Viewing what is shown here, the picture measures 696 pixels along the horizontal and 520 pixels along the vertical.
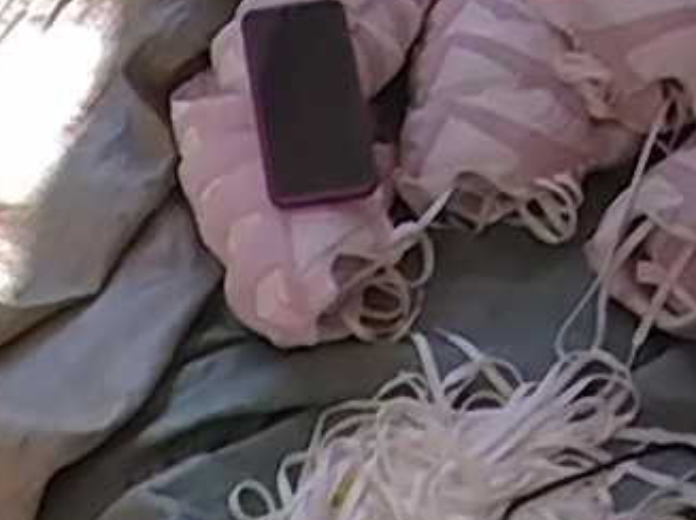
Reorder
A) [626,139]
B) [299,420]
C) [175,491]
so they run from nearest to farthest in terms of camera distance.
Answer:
[175,491] < [299,420] < [626,139]

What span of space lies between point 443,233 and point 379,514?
0.862ft

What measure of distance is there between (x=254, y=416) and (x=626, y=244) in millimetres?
300

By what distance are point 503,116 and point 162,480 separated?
15.11 inches

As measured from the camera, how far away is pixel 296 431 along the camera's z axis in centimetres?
89.7

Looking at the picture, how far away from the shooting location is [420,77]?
1017 millimetres

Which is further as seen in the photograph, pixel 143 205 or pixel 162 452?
pixel 143 205

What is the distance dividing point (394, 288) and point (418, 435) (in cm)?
14.1

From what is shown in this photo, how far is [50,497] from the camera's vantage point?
810 millimetres

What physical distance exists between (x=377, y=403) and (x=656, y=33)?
0.339 meters

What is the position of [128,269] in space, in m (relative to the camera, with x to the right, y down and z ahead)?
(-0.174, 0.008, 0.968)

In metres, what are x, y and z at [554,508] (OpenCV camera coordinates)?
(0.140, 0.168, 0.851)

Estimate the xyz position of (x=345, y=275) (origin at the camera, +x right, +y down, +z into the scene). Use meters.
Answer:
(-0.002, 0.012, 0.915)

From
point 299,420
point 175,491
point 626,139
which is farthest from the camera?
point 626,139

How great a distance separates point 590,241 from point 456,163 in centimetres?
12.3

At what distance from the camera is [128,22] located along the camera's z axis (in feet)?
3.394

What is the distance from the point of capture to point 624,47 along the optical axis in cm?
92.4

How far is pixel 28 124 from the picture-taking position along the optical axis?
1.019 meters

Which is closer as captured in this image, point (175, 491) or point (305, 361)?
point (175, 491)

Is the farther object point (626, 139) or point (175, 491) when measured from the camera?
point (626, 139)

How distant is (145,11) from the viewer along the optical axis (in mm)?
1030

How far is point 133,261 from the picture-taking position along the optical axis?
972 millimetres

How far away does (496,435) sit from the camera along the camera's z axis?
889 mm
